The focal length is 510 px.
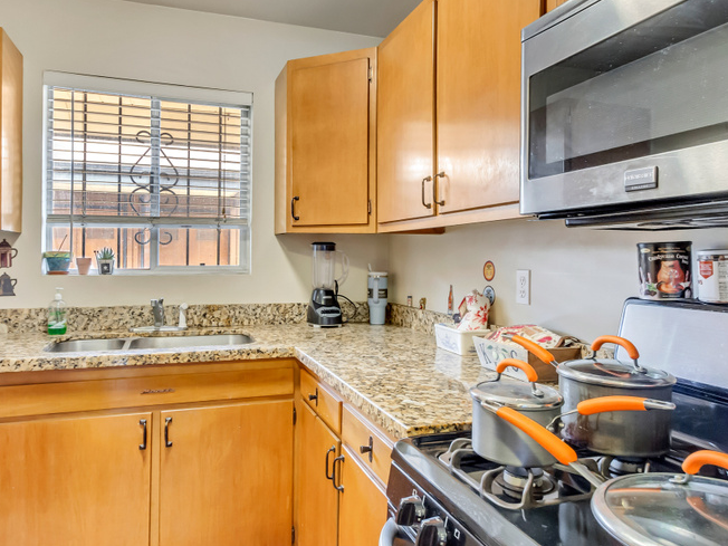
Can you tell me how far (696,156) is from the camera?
2.49 ft

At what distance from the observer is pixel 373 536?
1.30 meters

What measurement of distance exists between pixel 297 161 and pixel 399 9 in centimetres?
96

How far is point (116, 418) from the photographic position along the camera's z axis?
1876 millimetres

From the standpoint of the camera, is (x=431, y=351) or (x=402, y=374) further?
(x=431, y=351)

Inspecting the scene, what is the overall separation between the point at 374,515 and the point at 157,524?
1.09 m

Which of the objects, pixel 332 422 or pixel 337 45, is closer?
pixel 332 422

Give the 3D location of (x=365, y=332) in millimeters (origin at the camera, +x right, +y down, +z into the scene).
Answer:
(3, 280, 2459)

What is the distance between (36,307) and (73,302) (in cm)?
16

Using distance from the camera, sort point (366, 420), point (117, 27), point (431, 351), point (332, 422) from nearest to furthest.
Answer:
point (366, 420), point (332, 422), point (431, 351), point (117, 27)

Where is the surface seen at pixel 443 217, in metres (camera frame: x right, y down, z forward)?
(0.26, -0.19, 1.69)

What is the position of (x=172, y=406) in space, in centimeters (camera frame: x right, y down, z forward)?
(-73, 51, 194)

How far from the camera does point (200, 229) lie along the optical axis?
2.69 metres

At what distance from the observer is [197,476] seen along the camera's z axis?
198cm

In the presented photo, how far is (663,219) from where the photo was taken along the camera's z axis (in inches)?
40.4

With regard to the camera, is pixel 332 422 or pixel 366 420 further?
pixel 332 422

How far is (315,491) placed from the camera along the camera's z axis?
1830mm

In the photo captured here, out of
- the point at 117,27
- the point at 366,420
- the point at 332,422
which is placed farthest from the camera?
the point at 117,27

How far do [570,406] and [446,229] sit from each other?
1.50m

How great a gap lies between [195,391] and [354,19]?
202cm

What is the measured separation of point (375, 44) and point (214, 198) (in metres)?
1.30

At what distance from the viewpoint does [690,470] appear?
645 mm

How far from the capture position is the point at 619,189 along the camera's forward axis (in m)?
0.89
